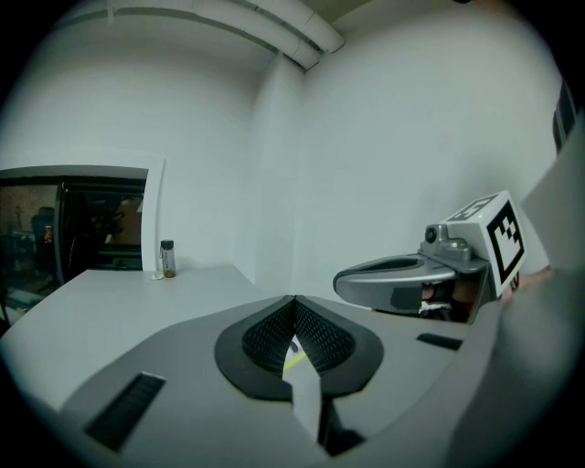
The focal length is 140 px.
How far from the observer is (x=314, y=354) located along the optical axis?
78 millimetres

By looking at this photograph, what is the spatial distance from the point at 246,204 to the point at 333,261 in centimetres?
57.2

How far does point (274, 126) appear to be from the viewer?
66.1 cm

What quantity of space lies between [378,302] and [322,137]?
824 mm

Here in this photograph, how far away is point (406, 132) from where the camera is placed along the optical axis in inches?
14.78

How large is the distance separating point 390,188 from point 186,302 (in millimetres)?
879

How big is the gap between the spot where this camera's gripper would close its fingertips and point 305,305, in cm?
1.7

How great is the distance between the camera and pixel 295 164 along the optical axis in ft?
2.53

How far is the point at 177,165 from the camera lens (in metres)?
0.65

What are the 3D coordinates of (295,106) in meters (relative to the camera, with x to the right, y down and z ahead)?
(0.019, -0.842, 0.736)

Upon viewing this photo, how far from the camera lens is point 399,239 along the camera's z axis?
418mm

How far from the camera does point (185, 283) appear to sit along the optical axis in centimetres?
54.7

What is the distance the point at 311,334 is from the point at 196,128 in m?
1.17

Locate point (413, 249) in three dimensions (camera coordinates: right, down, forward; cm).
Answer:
(41.3, 5.9, 38.3)

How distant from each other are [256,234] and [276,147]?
482 mm

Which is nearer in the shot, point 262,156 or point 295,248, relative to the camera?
point 262,156

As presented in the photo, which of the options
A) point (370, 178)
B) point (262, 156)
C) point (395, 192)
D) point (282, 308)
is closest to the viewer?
point (282, 308)

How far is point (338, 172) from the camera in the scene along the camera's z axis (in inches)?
23.82

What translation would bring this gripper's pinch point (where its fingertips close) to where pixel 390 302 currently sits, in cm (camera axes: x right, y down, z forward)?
(7.1, 0.4, -1.9)

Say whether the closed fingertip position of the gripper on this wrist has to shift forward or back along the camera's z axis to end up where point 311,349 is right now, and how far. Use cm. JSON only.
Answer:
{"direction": "back", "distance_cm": 2.8}

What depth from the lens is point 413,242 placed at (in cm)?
38.4

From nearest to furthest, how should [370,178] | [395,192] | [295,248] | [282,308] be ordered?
[282,308]
[395,192]
[370,178]
[295,248]

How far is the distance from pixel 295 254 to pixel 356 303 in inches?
27.02

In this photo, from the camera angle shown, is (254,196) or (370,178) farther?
(254,196)

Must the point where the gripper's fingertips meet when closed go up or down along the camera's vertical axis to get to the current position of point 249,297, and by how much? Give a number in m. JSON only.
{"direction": "down", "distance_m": 0.221}

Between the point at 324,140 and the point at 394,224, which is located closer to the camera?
the point at 394,224

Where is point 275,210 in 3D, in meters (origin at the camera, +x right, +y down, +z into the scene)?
(-0.090, -0.110, 0.709)
